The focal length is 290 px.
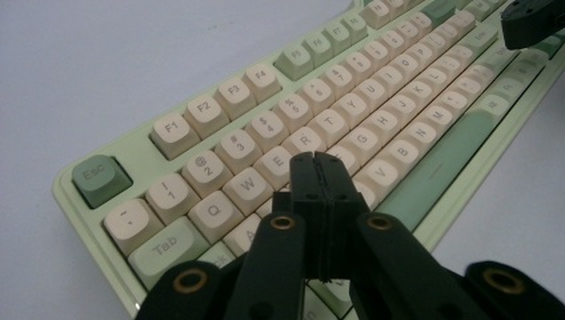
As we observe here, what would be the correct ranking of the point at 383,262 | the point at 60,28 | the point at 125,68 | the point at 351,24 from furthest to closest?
1. the point at 60,28
2. the point at 125,68
3. the point at 351,24
4. the point at 383,262

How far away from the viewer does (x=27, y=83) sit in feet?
0.67

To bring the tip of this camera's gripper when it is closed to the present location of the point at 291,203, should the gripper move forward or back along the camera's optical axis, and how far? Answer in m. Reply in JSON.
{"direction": "back", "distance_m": 0.035}

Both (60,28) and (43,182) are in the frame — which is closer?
(43,182)

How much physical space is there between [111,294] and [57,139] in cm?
10.6

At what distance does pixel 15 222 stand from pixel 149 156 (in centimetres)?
8.1

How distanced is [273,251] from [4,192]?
0.18 meters

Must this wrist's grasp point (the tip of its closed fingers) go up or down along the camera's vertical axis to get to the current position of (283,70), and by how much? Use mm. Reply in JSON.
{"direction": "up", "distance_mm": 63}

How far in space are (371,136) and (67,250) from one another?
0.16 m

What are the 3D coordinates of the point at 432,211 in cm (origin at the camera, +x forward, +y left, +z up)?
(13.7, -7.1, -2.4)

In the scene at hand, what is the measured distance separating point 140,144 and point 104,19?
178mm

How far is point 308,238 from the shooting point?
2.98 inches

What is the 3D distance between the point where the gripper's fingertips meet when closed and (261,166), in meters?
0.03

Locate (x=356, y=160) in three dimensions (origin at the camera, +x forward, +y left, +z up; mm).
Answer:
(145, -37, 0)

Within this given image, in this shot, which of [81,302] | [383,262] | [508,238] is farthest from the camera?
[508,238]

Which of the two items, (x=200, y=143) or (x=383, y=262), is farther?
(x=200, y=143)

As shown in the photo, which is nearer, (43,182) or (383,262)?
(383,262)

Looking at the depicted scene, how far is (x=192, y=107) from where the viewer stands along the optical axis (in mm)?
145

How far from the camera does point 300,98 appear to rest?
159mm

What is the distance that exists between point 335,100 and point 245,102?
0.05 meters

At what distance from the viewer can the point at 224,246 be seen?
0.12 m

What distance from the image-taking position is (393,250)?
2.38 inches

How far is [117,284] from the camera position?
0.365 ft

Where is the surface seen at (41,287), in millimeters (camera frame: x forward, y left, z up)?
(132, 111, -58)

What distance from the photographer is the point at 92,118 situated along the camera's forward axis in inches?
7.43

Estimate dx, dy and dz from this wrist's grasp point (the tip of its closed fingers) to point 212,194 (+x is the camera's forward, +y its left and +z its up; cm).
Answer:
(1.5, 4.1, -0.7)

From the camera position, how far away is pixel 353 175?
0.477ft
